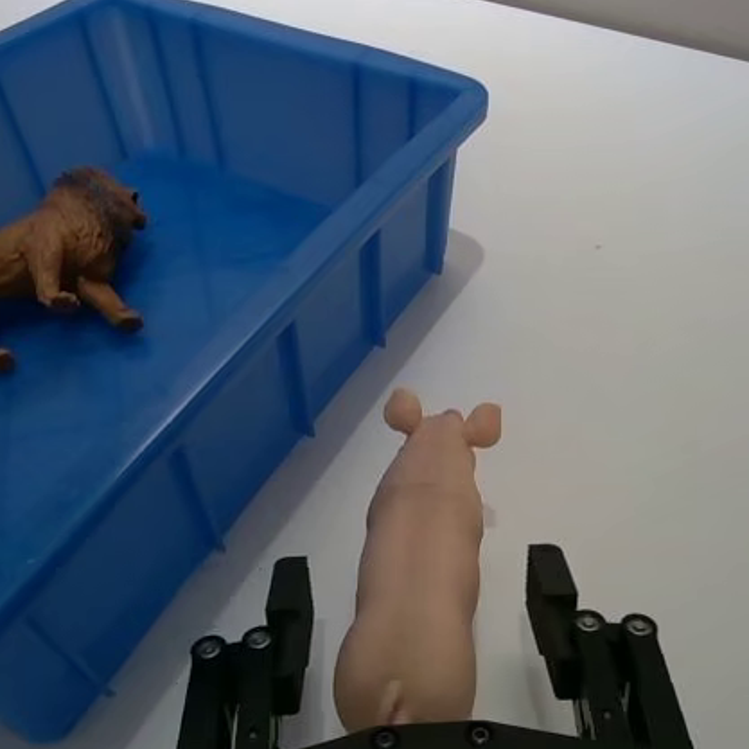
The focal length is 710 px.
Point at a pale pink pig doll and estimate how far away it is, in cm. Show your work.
Position in the image: (421, 555)
Edge pixels: (361, 558), (479, 570)
Span in pixels = sqrt((479 - 361)**2 + (570 - 558)**2) = 119 px
Actual span ~ 2.7 cm
Distance = focal length * actual span / span in pixels = 710 * 2.7 / 119 = 16.1 cm
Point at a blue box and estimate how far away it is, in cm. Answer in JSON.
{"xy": [365, 74], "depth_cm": 26.1}
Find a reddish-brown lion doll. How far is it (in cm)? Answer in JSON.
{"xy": [6, 281], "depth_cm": 24.6}
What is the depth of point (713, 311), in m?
0.286
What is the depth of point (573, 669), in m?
0.143
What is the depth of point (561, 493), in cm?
23.0
